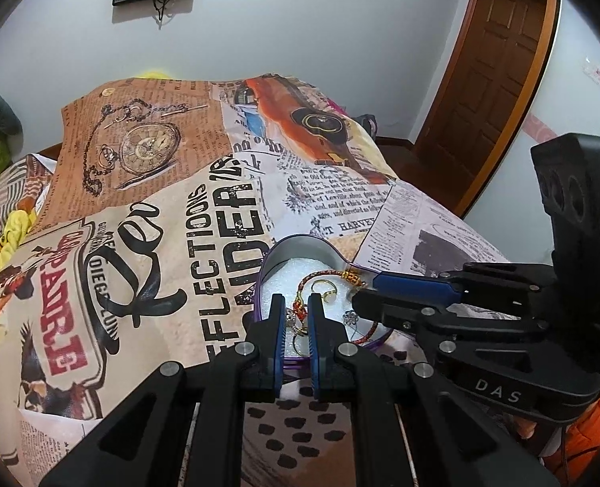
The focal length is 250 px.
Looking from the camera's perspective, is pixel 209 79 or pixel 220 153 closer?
pixel 220 153

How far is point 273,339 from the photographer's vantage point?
86 millimetres

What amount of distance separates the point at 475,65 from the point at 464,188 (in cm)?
101.2

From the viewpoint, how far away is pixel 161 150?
37.7 centimetres

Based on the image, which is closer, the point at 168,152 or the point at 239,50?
the point at 168,152

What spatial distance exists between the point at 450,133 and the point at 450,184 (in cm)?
42.2

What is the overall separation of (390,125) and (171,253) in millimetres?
2086

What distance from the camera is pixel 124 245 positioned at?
0.190 meters

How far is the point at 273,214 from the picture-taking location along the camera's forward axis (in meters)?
0.235

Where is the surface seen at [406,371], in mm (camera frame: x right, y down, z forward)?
(36, 43, 69)

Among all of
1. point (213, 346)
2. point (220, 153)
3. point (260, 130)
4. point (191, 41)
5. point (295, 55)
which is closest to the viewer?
point (213, 346)

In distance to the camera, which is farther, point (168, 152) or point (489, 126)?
point (489, 126)

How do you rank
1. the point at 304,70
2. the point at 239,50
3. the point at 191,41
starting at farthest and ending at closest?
1. the point at 304,70
2. the point at 239,50
3. the point at 191,41

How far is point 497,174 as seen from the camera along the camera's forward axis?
843mm

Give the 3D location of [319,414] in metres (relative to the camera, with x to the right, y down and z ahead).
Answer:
(0.011, 0.101, 0.119)

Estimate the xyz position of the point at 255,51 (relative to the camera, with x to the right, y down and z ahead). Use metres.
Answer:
(-0.235, -1.022, 0.995)

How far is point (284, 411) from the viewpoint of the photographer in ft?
0.388

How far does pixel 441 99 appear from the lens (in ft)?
4.934

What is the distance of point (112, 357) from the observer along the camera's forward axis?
0.401 feet

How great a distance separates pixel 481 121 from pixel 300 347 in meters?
1.978

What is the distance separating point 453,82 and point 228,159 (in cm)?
202.1

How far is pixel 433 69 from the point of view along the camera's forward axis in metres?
1.421

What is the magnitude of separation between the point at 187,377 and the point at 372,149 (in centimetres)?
65.8
